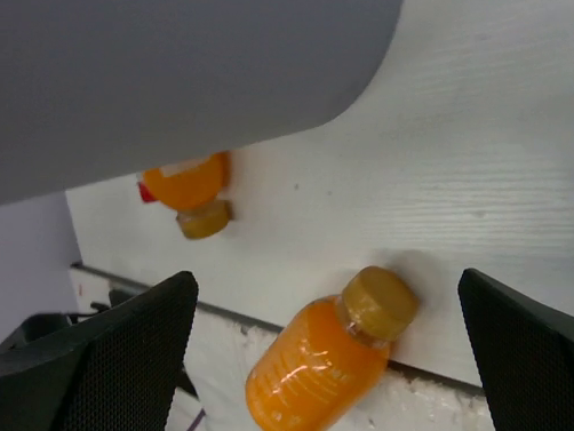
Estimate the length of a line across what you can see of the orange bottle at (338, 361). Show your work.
Physical size ≈ 5.8 cm
Edge pixels: (295, 318), (368, 390)
Size in the image = √((368 - 295)² + (390 - 318)²) = 103 px
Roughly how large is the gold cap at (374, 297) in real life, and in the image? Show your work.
Physical size ≈ 3.8 cm
Edge pixels: (354, 277), (405, 328)
Size in the image = √((405 - 354)² + (328 - 277)²) = 72 px
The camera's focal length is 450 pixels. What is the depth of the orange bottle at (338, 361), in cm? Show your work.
Depth = focal length × physical size / size in the image = 450 × 5.8 / 103 = 25.3 cm
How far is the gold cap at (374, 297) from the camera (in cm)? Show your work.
Depth = focal length × physical size / size in the image = 450 × 3.8 / 72 = 23.8 cm
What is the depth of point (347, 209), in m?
0.279
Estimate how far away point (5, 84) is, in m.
0.124
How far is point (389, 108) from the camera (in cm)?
23.9
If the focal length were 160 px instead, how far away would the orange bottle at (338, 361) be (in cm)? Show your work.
Depth = focal length × physical size / size in the image = 160 × 5.8 / 103 = 9.0 cm
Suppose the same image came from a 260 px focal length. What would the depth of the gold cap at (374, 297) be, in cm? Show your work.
Depth = focal length × physical size / size in the image = 260 × 3.8 / 72 = 13.7 cm
